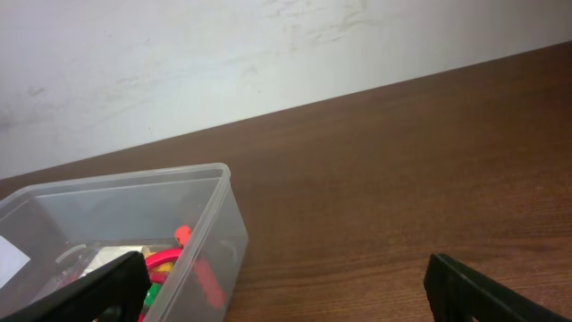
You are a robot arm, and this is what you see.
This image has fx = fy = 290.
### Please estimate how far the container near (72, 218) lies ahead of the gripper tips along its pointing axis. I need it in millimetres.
246 millimetres.

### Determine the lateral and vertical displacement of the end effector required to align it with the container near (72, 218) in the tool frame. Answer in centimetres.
28.6 centimetres left, 16.2 centimetres down.

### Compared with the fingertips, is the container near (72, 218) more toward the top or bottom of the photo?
Top.

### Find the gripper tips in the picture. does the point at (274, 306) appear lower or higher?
Lower.

